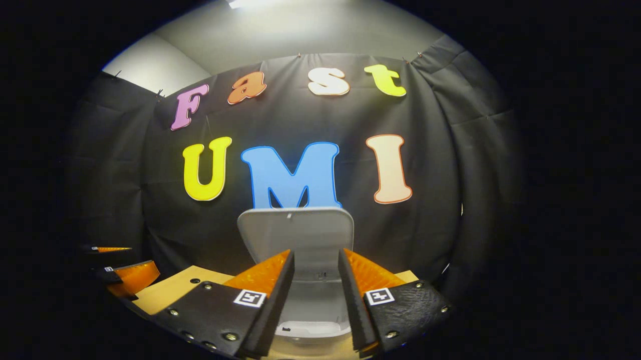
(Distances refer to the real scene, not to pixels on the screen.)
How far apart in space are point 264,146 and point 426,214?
2.375 feet

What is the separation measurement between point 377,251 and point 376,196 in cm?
25.8

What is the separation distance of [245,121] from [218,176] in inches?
10.63

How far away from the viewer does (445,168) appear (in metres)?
0.552

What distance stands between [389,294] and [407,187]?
0.606 metres

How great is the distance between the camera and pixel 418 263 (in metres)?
0.555

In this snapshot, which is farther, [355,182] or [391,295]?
[355,182]

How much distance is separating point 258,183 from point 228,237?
0.967ft

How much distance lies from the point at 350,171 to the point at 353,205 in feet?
0.454

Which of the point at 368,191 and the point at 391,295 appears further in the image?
the point at 368,191

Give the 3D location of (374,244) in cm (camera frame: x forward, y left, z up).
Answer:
(56.5, -22.8, -27.3)

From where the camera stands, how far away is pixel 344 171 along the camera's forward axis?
55.7 centimetres

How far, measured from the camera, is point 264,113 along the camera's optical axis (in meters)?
0.560

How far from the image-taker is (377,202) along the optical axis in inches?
22.22

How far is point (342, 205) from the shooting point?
0.556 metres

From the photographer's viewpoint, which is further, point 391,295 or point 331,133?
point 331,133

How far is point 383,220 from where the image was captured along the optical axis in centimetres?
56.5

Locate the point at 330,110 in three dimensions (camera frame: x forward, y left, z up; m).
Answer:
(0.565, -0.053, 0.324)

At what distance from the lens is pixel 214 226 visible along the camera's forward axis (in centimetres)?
54.5

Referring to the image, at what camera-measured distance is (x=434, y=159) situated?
0.563 m

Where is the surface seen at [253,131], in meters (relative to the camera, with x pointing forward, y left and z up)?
(0.553, 0.244, 0.230)
